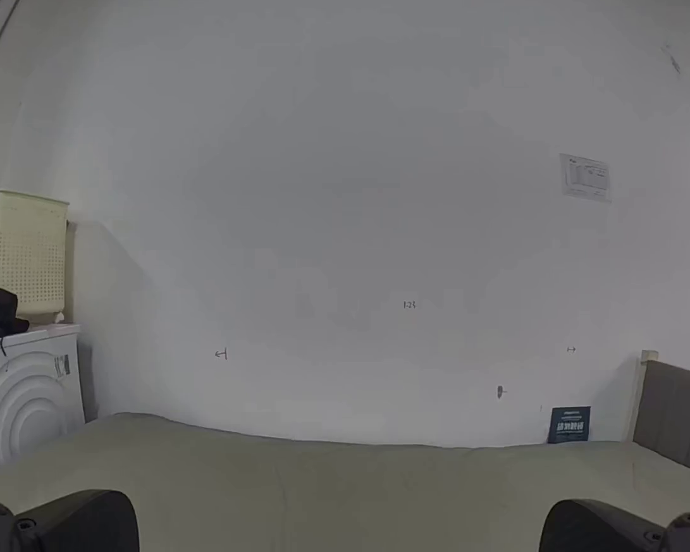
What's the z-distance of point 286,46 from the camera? Close to 47.7 inches.
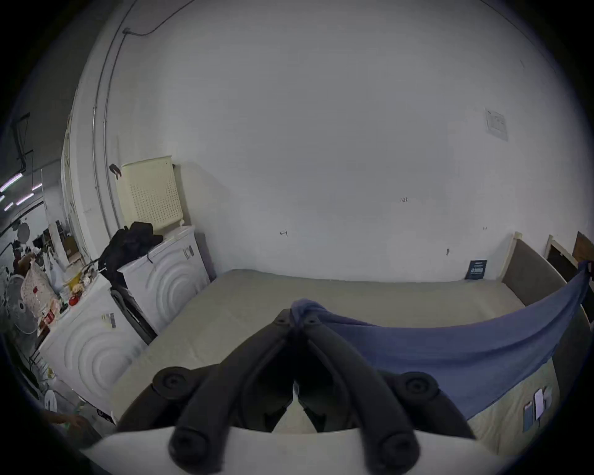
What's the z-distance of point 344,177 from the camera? Close to 30.9 inches.
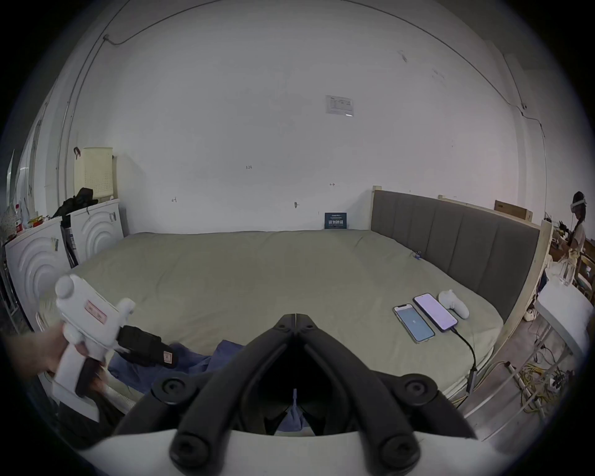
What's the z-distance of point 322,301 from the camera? Close to 19.4 inches.
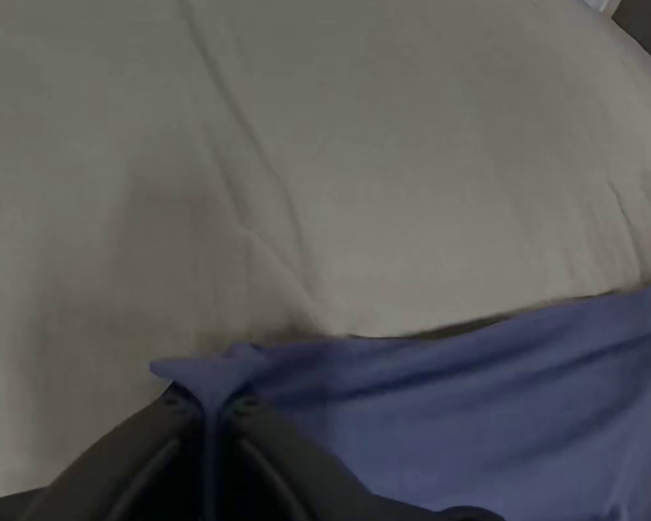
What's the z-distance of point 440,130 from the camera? Close to 7.5 inches.
